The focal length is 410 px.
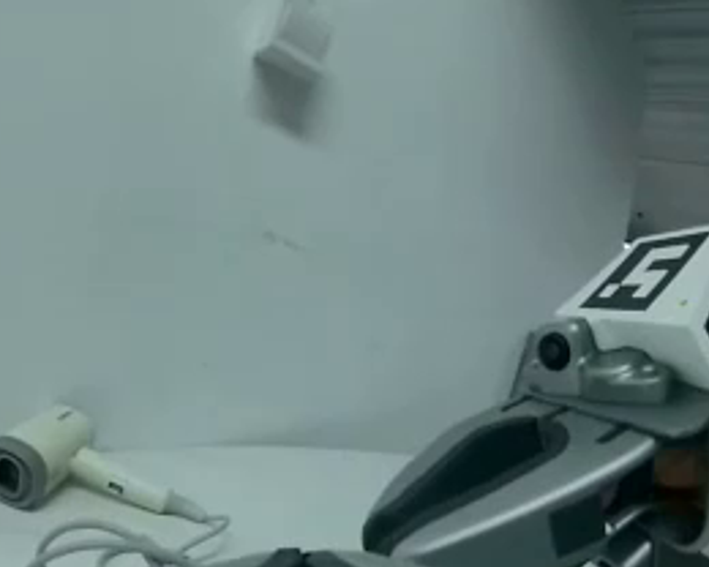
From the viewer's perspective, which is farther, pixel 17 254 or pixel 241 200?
pixel 241 200

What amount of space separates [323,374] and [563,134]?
1071mm

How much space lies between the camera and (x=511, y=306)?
3.647ft

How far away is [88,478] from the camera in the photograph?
1.108ft

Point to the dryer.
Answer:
(42, 456)

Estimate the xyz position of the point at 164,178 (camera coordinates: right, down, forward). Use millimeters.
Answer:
(-219, -130, 458)

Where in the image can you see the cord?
[118,552]

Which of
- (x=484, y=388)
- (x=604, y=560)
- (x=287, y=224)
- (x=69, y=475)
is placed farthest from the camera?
(x=484, y=388)

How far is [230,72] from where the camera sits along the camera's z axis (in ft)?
1.62

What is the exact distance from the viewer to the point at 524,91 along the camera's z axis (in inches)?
39.92

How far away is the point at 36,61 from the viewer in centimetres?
34.2

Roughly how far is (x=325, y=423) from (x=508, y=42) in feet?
3.16

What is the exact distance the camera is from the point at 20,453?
10.79 inches

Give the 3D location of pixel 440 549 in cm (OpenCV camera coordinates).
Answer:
(2.9, 8.1, 11.0)

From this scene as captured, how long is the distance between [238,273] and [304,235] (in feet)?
0.39

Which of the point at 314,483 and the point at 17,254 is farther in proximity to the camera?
the point at 314,483

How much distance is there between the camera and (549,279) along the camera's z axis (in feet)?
4.18

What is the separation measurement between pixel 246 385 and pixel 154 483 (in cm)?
22.3

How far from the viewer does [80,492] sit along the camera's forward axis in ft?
1.10
